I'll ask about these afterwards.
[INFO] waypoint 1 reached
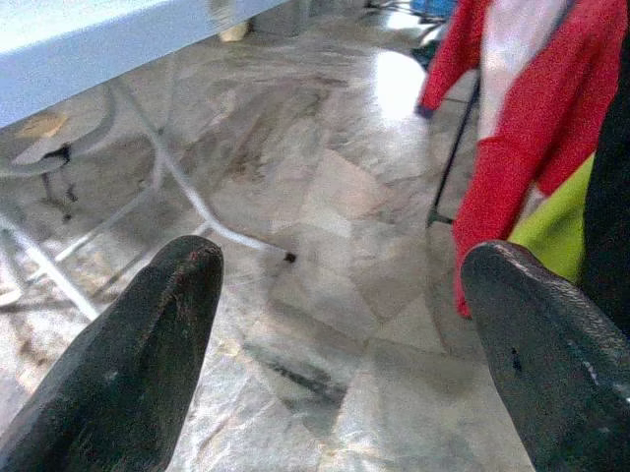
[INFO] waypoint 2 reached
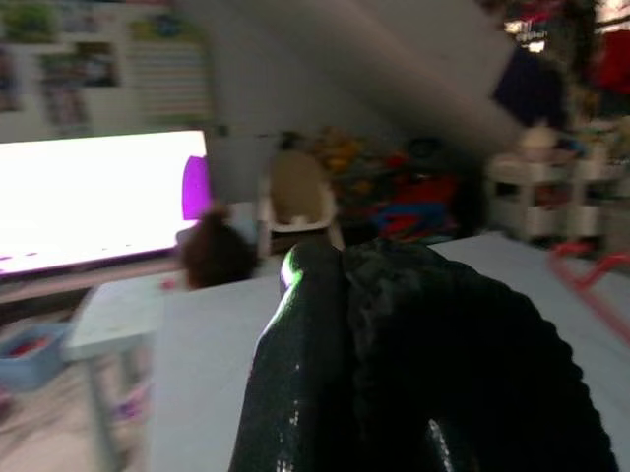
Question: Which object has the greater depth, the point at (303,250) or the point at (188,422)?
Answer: the point at (188,422)

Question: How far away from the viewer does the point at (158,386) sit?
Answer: 17.9 inches

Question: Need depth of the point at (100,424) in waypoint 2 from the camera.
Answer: 43.9 inches

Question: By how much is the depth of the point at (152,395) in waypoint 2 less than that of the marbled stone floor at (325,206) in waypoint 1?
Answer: 29.5 inches

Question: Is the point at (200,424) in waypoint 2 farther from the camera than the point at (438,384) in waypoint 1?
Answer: no

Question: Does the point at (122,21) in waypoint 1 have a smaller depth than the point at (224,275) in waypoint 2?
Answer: yes

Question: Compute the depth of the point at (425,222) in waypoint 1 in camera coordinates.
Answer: 45.2 inches

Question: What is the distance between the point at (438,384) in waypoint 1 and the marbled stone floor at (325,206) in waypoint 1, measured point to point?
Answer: 22.8 inches

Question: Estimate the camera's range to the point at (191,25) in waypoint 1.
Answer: 14.9 inches

